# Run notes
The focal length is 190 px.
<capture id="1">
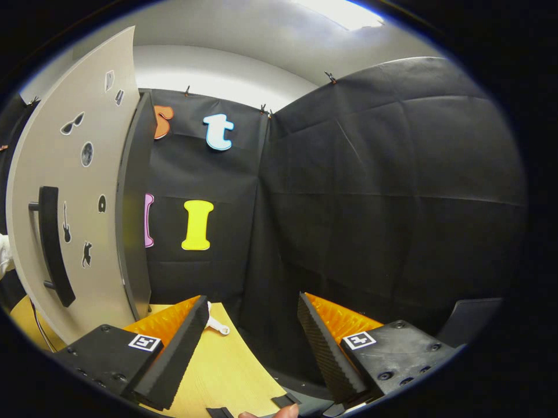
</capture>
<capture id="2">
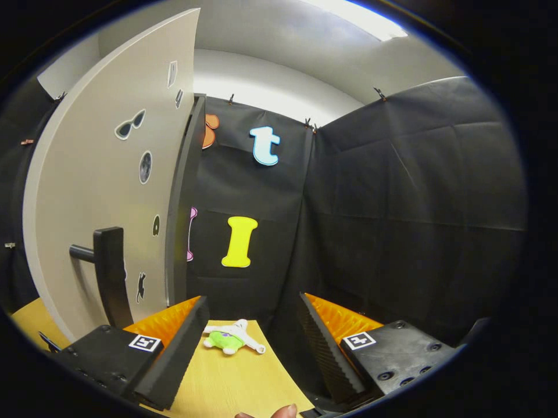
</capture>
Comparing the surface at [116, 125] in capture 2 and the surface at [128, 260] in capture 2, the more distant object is the surface at [128, 260] in capture 2.
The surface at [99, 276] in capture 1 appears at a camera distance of 207 millimetres.
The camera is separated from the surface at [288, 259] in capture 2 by 1200 millimetres.
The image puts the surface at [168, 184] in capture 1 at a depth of 872 millimetres.
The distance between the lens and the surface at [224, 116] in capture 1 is 1013 millimetres.
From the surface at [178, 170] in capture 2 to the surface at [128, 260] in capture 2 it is 291 millimetres.
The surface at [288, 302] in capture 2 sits 1137 millimetres from the camera.
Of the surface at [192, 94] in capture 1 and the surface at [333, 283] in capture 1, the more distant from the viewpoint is the surface at [192, 94] in capture 1.
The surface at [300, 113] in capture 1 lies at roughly 897 millimetres from the camera.
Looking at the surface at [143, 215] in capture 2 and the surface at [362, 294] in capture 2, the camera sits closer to the surface at [143, 215] in capture 2.
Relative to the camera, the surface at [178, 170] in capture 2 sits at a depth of 379 millimetres.
